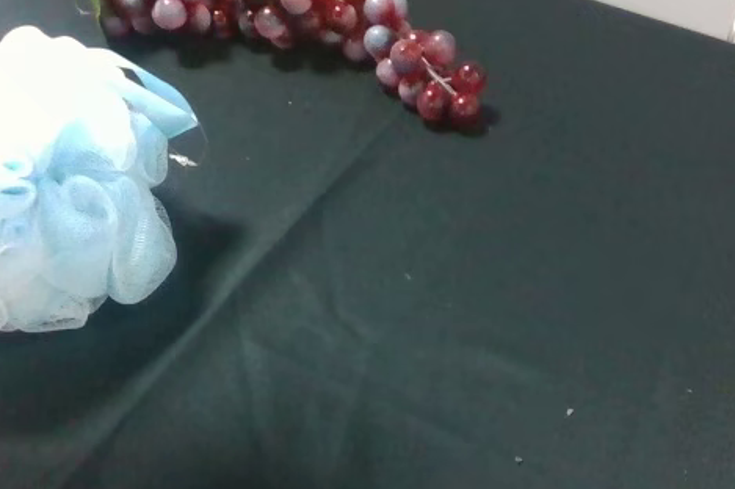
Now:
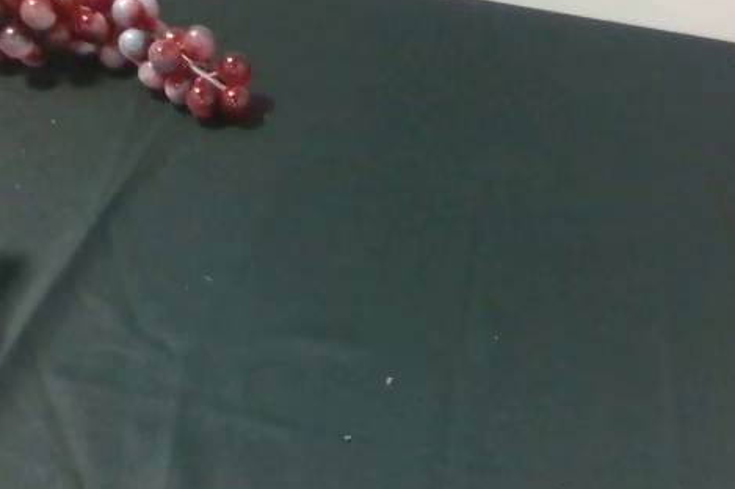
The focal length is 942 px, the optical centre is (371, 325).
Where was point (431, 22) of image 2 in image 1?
[676, 58]
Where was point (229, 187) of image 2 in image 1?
[443, 191]
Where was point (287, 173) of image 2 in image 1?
[502, 186]
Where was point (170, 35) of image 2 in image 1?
[413, 36]
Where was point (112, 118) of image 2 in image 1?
[344, 107]
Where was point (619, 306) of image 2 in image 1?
out of view
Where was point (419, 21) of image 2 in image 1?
[663, 54]
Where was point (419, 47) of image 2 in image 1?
[659, 81]
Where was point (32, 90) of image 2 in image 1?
[276, 70]
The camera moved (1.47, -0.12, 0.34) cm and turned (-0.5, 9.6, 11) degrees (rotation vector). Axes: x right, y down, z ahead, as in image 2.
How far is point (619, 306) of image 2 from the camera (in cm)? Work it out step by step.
Match in image 1: out of view, so can't triangulate
Estimated depth ≈ 47.0 cm
